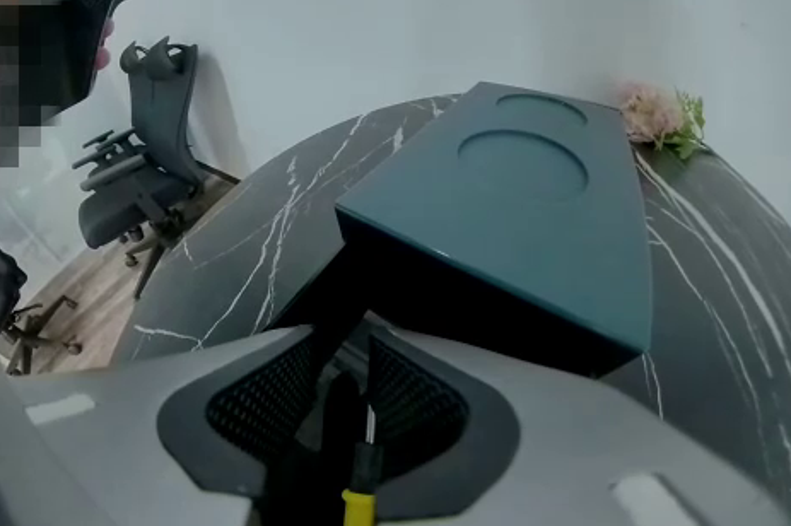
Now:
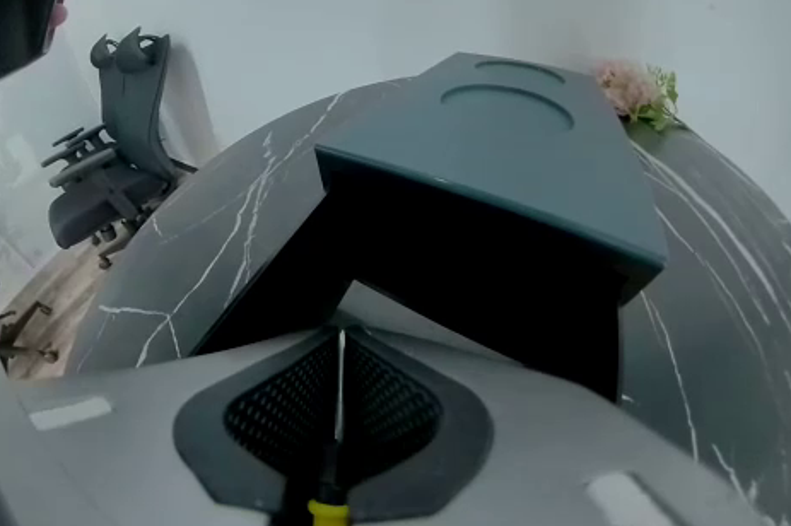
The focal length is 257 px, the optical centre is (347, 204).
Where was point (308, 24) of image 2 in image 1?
[332, 39]
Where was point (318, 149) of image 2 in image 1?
[337, 207]
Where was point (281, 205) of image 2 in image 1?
[303, 239]
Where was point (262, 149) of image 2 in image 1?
[286, 176]
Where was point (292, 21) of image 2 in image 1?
[317, 35]
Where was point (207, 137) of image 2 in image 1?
[233, 140]
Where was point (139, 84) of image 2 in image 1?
[167, 92]
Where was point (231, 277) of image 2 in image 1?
[257, 309]
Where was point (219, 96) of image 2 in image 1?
[246, 105]
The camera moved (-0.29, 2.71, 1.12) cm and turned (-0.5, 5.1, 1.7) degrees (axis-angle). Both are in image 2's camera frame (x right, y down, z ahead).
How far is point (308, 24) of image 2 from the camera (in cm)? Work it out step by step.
Same point in image 1: (332, 39)
Lens distortion: too large to triangulate
Estimated depth: about 54.3 cm
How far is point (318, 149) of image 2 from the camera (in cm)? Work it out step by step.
Same point in image 1: (337, 207)
Lens distortion: small
Without the rotation = (337, 207) rotated by (0.5, -5.1, -1.7) degrees = (314, 205)
Disparity in y = 205 - 149 = 56 px
Pixels from centre = 205 - 204 = 1 px
Depth = (focal length * move down - pixels from centre * move ahead) / disparity = (257 * 2.71 - 1 * 1.12) / 56 = (696.47 - 1.12) / 56 = 695.35 / 56 = 12.4 cm
